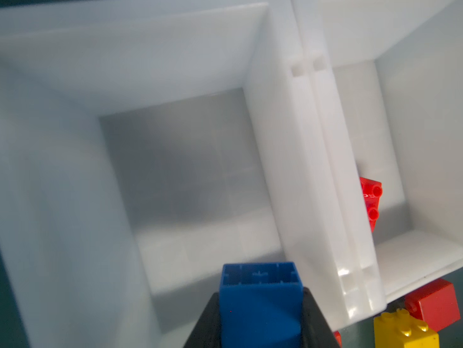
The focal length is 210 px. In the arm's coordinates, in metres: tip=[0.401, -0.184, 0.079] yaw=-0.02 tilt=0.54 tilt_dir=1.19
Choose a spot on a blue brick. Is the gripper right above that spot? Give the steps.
Blue brick: at (259, 313)
Spot straight below the gripper: (256, 295)
Error right in the picture: about -0.002 m
Error up in the picture: about 0.001 m
Picture right, in the arm's axes = (cos(yaw), sin(yaw)) = (cos(-0.02), sin(-0.02)) = (1.000, -0.020)
Picture up, in the arm's axes = (-sin(yaw), cos(yaw)) = (0.020, 1.000)
Move = error right * picture right + error up * picture up = -0.002 * (1.000, -0.020) + 0.001 * (0.020, 1.000) = (-0.002, 0.001) m
New position = tip + move = (0.401, -0.184) + (-0.002, 0.001) = (0.399, -0.183) m
Length of the move = sqrt((-0.002)^2 + 0.001^2) = 0.002 m
Lined up (within 0.02 m)? 0.002 < 0.02, so yes
